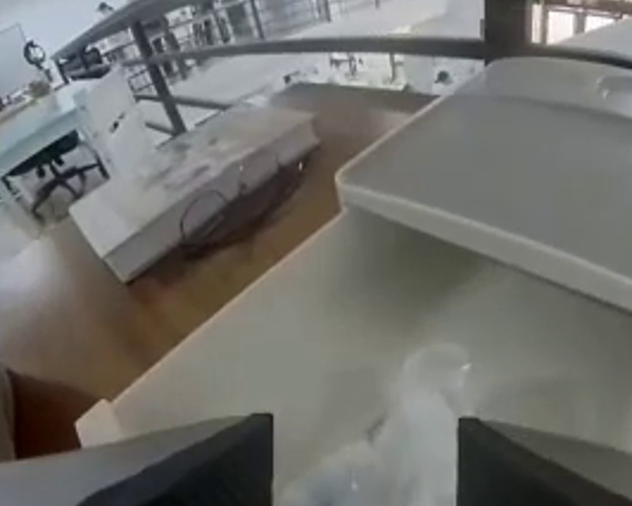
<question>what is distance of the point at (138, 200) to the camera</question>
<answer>Roughly 36.7 cm.</answer>
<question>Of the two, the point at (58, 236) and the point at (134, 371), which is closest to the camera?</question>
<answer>The point at (134, 371).</answer>
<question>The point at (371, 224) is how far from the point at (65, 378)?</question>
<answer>Roughly 27.5 cm.</answer>
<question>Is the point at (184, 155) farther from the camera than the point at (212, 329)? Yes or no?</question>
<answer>Yes.</answer>
